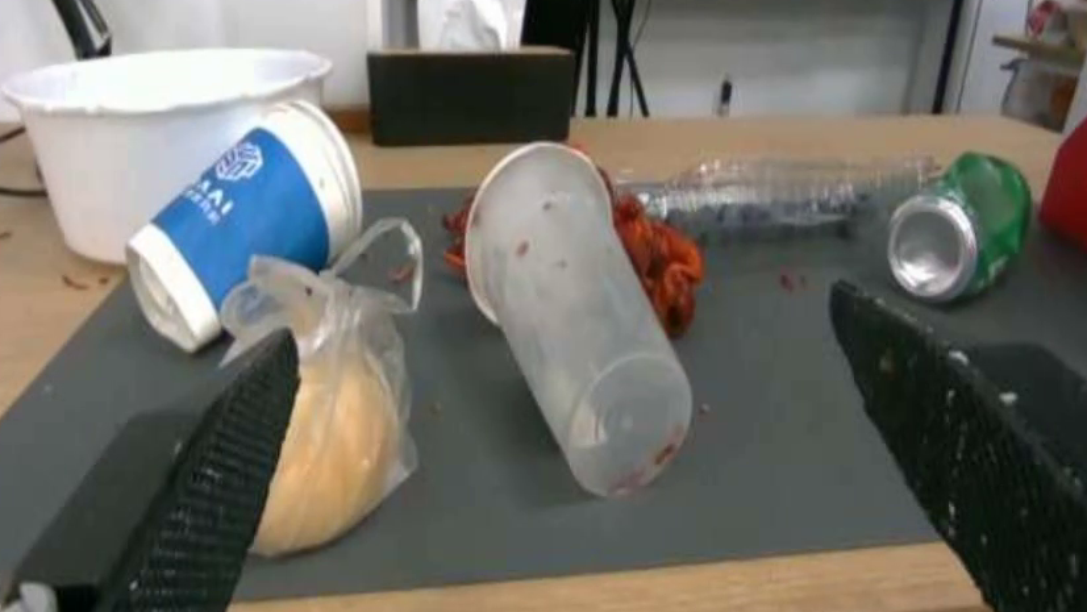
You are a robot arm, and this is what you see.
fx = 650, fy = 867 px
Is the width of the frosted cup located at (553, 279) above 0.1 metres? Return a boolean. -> false
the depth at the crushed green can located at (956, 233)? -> 40.7 centimetres, roughly.
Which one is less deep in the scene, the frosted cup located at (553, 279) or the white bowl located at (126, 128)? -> The frosted cup, it seems.
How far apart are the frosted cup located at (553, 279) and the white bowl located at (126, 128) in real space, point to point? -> It comes to 28.8 centimetres.
